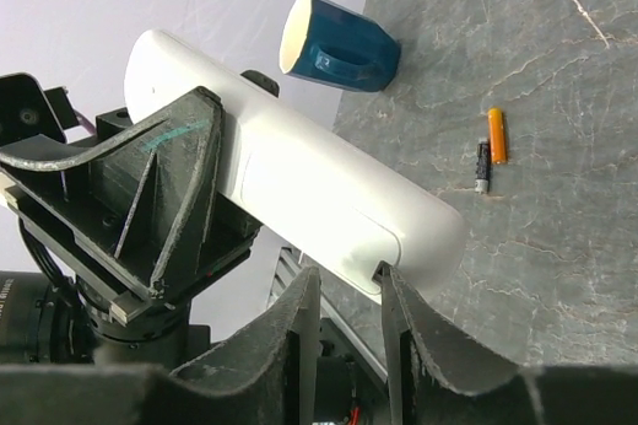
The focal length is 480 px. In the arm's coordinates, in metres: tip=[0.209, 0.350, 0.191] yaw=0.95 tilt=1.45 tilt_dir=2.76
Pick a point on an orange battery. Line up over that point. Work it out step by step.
Orange battery: at (498, 156)
Where the gripper would land: (368, 283)
Gap right in the image: about -0.083 m (as if seen from straight overhead; perspective puts the point's pixel right of the landing spot)
Gap up in the image: about 0.141 m
Image right, in the arm's axes = (cos(yaw), sin(yaw)) = (cos(0.95), sin(0.95)) = (0.582, 0.813)
Image up, in the arm's axes = (-sin(yaw), cos(yaw)) = (-0.813, 0.582)
Move = gap right * image right + gap up * image up = -0.083 * (0.582, 0.813) + 0.141 * (-0.813, 0.582) = (-0.163, 0.015) m
New position = tip + move = (0.209, 0.350) + (-0.163, 0.015) = (0.046, 0.365) m
Distance to move = sqrt((-0.163)^2 + 0.015^2) = 0.164 m
Lined up to begin with (within 0.02 m)? 0.164 >= 0.02, so no
